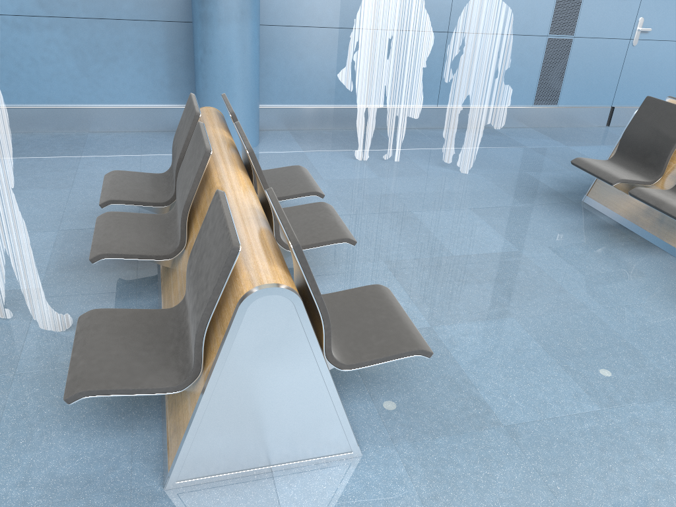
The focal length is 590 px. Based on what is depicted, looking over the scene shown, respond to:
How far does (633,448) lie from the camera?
7.82ft

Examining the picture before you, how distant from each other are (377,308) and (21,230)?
5.27ft

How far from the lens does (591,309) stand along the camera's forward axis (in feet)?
11.0

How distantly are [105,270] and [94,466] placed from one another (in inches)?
58.5

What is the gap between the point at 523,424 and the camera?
2.46 m

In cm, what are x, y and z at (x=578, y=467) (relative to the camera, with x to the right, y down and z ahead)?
(94, 83, 228)

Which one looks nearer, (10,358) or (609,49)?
(10,358)

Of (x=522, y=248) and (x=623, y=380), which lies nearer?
(x=623, y=380)

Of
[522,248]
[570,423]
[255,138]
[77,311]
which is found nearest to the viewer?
[570,423]

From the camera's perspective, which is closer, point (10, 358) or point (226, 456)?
point (226, 456)

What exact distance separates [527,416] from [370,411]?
0.68m

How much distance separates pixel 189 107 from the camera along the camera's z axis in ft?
11.2

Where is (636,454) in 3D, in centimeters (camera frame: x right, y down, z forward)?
(120, 81, 236)

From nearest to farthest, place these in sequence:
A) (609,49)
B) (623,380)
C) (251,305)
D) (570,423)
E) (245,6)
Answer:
(251,305) → (570,423) → (623,380) → (245,6) → (609,49)

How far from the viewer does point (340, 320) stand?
2.38 m

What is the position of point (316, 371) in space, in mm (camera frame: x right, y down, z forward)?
(-73, 402, 1996)

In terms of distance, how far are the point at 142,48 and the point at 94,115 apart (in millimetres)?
792

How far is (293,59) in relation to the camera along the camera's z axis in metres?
5.93

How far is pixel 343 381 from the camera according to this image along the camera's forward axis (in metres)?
2.63

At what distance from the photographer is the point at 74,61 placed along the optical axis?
17.7 ft

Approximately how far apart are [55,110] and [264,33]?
2118 mm

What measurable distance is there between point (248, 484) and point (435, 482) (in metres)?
0.68

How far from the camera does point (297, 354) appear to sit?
1.94 meters
